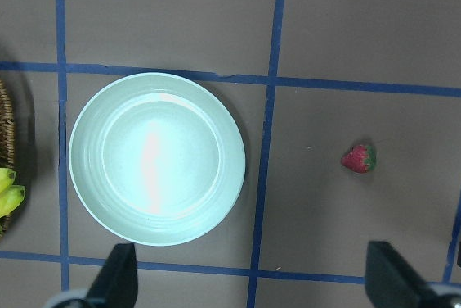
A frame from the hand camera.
How much left-right adjustment before the fingers are lined up with the plate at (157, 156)?
=> left by 0.09 m
What's the distance to the plate from the camera position?
=> 0.45 m
